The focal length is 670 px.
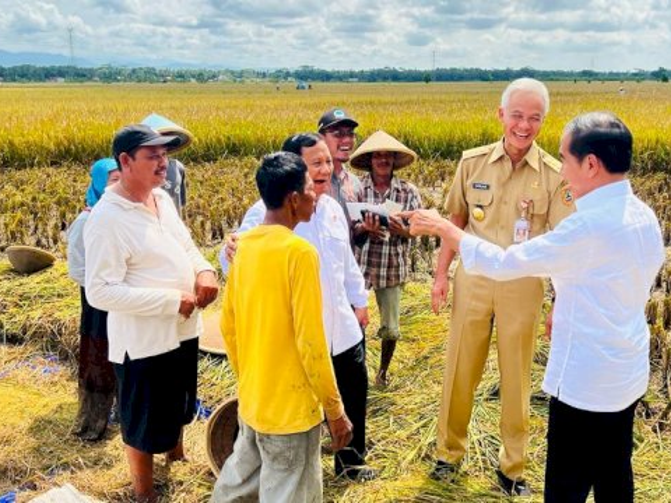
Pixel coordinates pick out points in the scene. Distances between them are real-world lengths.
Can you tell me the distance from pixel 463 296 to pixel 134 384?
1.53m

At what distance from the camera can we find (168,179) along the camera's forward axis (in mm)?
4362

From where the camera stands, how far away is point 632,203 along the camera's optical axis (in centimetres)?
209

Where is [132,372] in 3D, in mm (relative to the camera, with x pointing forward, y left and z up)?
(2861, 884, -525)

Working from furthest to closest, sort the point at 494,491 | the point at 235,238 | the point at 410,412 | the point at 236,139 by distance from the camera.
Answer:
the point at 236,139 > the point at 410,412 > the point at 494,491 > the point at 235,238

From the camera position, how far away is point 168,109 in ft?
81.5

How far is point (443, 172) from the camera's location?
39.7 ft

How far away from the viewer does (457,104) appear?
97.6 feet

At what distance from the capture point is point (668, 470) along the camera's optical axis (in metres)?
3.26

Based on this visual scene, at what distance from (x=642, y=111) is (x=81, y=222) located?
70.1 ft

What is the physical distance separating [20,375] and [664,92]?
49.0 metres

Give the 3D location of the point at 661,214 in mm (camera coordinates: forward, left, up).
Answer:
(8690, -4166, 474)

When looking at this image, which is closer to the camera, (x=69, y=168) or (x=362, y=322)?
(x=362, y=322)

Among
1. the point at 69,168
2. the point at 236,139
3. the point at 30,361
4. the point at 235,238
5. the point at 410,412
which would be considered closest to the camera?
the point at 235,238

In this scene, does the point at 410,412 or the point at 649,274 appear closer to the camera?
the point at 649,274

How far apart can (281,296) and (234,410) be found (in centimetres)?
140

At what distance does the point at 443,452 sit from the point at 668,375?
180cm

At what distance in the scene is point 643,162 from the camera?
12192mm

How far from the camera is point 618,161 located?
2058 mm

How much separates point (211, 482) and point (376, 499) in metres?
0.81

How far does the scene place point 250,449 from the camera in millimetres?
2400

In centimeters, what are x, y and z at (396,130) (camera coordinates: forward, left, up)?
(1500, -136, 271)
